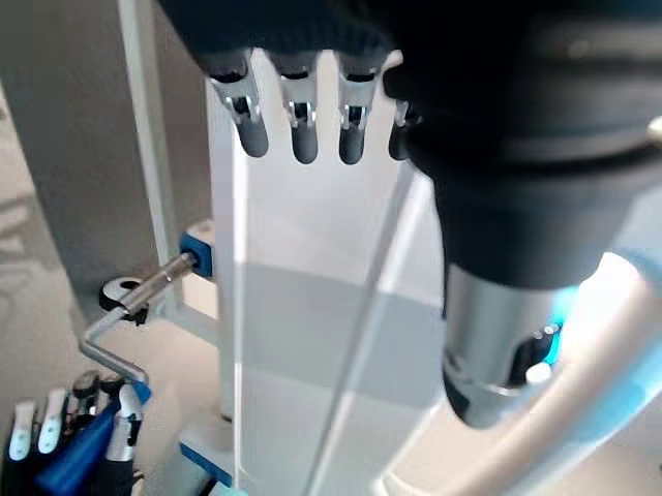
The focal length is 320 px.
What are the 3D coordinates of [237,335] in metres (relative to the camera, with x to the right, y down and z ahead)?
(-0.095, 0.064, 0.302)

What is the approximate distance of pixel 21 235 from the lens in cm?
50.0

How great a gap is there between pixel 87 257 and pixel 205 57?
65.9 centimetres

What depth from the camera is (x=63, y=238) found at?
0.55 meters

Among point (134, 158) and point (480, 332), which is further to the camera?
point (134, 158)

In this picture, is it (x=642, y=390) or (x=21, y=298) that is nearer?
(x=642, y=390)

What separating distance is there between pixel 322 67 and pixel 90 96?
525mm

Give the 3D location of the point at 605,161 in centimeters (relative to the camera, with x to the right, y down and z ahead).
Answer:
(3.8, -1.5, 4.7)

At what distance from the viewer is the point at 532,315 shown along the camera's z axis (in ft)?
0.21

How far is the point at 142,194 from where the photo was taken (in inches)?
24.53

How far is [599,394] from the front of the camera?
16.9cm

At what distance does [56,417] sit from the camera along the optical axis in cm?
23.5

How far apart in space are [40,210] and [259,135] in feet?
1.81

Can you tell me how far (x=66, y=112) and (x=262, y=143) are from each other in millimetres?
518

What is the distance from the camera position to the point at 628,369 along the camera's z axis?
0.509ft

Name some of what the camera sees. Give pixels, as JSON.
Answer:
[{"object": "bent silver metal crank", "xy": [129, 311]}]

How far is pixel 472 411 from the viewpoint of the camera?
0.290ft

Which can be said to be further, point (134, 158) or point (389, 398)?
point (134, 158)
